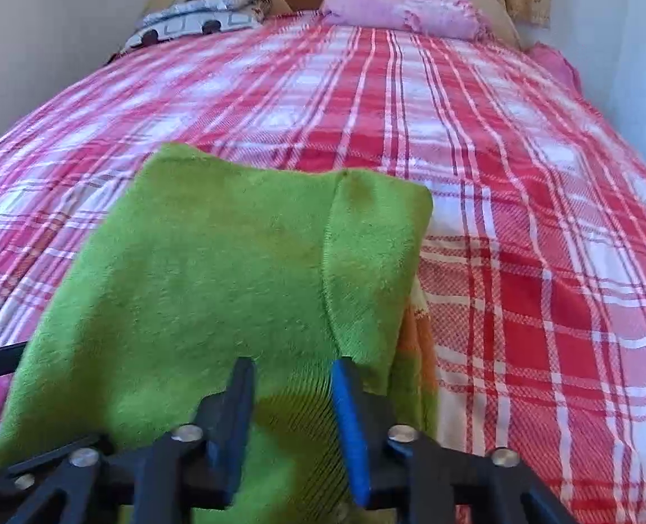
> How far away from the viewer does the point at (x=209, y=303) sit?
14.3cm, roughly.
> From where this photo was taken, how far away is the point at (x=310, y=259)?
Around 15.7cm.
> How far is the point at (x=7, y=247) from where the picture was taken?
Roughly 25.2cm from the viewpoint.
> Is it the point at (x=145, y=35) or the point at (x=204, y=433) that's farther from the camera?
Farther: the point at (x=145, y=35)
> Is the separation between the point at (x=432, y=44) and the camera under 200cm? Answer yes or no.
yes
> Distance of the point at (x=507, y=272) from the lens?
I'd say 21.1cm.
